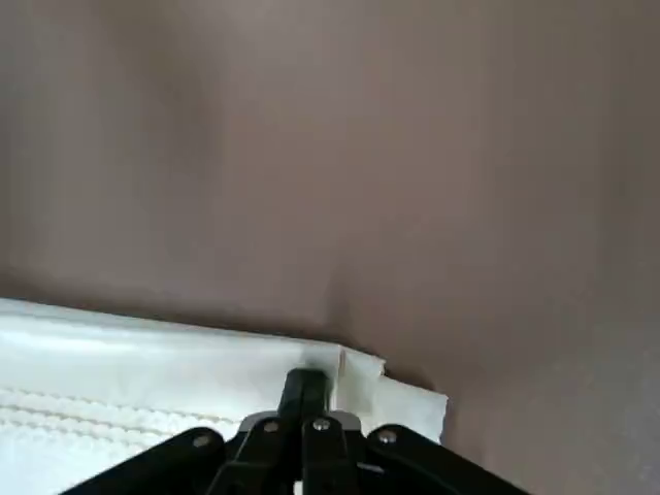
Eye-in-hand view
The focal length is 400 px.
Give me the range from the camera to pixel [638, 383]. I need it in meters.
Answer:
~0.143 meters
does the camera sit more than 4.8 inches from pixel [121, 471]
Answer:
nope
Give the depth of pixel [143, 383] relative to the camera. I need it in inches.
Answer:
~6.5 inches
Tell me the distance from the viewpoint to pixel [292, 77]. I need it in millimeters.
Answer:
~166 millimeters
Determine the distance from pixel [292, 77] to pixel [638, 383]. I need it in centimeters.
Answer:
~17.6 centimeters
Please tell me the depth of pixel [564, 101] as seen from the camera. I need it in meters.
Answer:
~0.152 meters
